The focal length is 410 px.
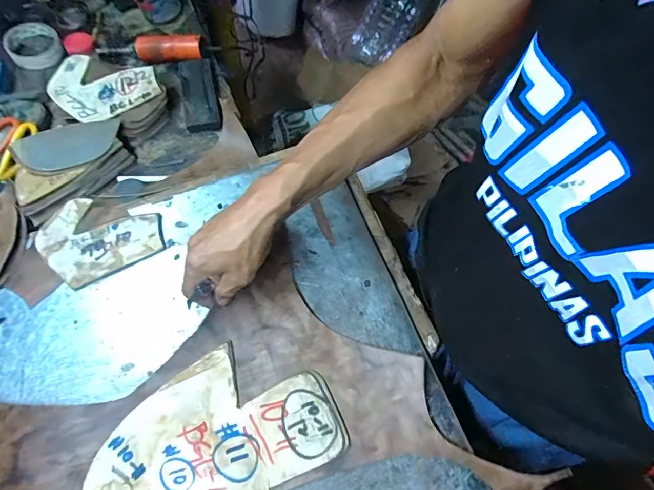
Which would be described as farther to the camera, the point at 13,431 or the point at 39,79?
the point at 39,79

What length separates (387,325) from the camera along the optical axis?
44.6 cm

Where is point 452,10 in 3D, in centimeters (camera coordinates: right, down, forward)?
(9.6, -18.0, 31.3)

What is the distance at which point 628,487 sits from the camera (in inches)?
13.47

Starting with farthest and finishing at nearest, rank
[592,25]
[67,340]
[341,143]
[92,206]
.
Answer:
1. [92,206]
2. [67,340]
3. [341,143]
4. [592,25]

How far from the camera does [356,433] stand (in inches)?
15.70

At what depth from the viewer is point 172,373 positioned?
0.423 m

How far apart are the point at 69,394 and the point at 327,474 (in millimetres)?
276

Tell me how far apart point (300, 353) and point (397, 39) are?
1.569m

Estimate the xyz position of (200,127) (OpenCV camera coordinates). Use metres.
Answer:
(-0.191, -0.177, 0.611)

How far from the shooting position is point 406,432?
1.308 feet

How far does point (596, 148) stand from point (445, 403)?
292 millimetres

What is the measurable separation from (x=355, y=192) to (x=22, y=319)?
1.366 feet

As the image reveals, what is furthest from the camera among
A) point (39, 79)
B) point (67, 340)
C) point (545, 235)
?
point (39, 79)

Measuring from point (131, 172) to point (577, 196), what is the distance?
54.7 centimetres

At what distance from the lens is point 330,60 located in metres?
1.640

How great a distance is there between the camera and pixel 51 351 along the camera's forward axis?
1.452 feet

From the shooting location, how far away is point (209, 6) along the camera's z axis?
0.861 m

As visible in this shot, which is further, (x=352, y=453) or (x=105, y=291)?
(x=105, y=291)

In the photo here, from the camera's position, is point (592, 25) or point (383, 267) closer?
point (592, 25)

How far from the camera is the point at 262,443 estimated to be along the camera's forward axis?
1.292ft

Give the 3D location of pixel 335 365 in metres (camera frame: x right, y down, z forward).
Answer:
(0.009, 0.127, 0.429)

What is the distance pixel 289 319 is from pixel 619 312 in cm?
30.3
